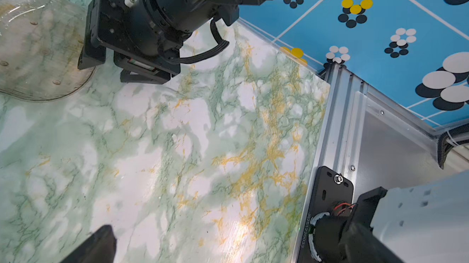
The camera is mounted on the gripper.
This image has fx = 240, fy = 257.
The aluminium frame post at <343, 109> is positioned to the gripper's right.
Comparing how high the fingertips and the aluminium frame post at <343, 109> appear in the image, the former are lower.
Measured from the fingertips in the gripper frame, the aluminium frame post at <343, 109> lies 9.1 inches to the right, 5.3 inches down and 13.9 inches forward.
